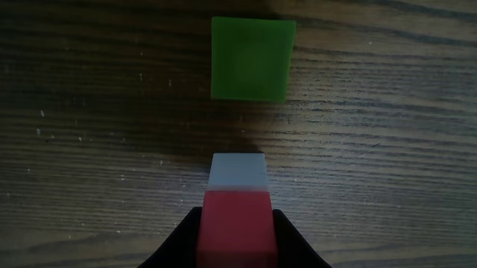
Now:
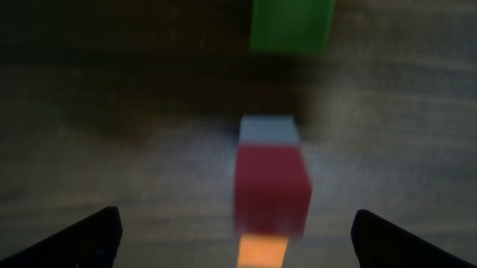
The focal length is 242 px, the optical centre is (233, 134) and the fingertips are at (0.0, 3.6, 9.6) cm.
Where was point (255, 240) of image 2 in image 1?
out of view
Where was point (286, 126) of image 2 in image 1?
[257, 166]
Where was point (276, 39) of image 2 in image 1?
[237, 91]
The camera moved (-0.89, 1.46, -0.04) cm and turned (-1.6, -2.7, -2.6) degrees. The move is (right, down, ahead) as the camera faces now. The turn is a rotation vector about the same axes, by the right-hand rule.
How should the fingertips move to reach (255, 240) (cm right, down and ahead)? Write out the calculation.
Match in image 1: out of view, so can't triangulate
Depth ≈ 12.5 cm
Right of the camera = (x − centre x) × depth / focal length = (255 − 233) × 12.5 / 242 = 1.1 cm
Down from the camera = (y − centre y) × depth / focal length = (240 − 134) × 12.5 / 242 = 5.5 cm
Offset = (right, down, depth) − fingertips = (1.1, 5.5, 12.5) − (0.0, 3.6, 9.6) = (1.1, 1.9, 2.9) cm
Between the fingers? no
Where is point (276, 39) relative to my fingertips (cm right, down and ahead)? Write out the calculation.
Match in image 1: (237, 91)
Lens distortion: small
Corrected for the turn = (237, 91) rotated by (1.6, 2.7, 2.6) degrees = (251, 84)
Disparity in y = 84 − 39 = 45 px
Pixels from centre = 84 − 134 = -50 px
Depth = (focal length × move down − pixels from centre × move ahead) / disparity = (242 × 1.46 − (-50) × (-0.04)) / 45 = (353.32 − 2) / 45 = 351.32 / 45 = 7.8 cm
Right of the camera = (x − centre x) × depth / focal length = (276 − 233) × 7.8 / 242 = 1.4 cm
Down from the camera = (y − centre y) × depth / focal length = (39 − 134) × 7.8 / 242 = -3.1 cm
Offset = (right, down, depth) − fingertips = (1.4, -3.1, 7.8) − (0.0, 3.6, 9.6) = (1.4, -6.7, -1.8) cm
Between the fingers? no
